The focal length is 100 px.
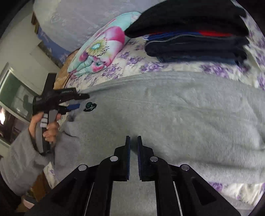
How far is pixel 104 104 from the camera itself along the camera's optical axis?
0.226 meters

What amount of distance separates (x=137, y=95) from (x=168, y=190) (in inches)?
6.67

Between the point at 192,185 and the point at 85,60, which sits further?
the point at 85,60

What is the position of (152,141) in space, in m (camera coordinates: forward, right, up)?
(0.136, 0.026, -0.039)

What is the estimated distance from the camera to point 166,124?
0.456ft

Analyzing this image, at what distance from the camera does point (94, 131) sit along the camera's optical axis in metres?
0.192

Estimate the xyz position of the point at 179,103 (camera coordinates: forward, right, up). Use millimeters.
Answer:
(141, 69, 15)

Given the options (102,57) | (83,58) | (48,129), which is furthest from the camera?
(83,58)

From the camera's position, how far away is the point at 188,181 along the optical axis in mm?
49

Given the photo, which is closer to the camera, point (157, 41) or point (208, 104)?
point (208, 104)

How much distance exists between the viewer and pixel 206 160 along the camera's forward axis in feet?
0.290

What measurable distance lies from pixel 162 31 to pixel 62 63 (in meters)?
1.597

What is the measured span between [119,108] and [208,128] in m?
0.159

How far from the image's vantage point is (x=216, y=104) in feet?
0.360

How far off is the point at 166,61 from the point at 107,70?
0.640ft

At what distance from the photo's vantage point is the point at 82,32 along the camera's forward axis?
0.574 meters

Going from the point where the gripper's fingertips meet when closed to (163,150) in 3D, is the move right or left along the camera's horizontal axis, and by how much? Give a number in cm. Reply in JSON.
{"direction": "right", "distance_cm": 3.8}

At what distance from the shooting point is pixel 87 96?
25.5 centimetres

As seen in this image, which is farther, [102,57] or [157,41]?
[102,57]

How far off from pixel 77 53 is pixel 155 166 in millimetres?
663

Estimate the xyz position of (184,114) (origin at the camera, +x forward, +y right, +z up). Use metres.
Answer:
(0.130, 0.071, -0.002)

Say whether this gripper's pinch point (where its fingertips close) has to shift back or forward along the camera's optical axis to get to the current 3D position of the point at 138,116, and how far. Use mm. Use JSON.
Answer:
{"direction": "forward", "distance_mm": 39}

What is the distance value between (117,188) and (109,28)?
518 millimetres

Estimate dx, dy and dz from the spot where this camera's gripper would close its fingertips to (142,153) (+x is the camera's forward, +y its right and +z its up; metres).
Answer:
(-0.039, 0.008, -0.001)

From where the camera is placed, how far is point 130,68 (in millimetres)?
263

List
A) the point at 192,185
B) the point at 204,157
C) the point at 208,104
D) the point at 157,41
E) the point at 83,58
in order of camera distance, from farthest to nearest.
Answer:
the point at 83,58, the point at 157,41, the point at 208,104, the point at 204,157, the point at 192,185

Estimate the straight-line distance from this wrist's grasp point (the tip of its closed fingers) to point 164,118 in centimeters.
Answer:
5.5
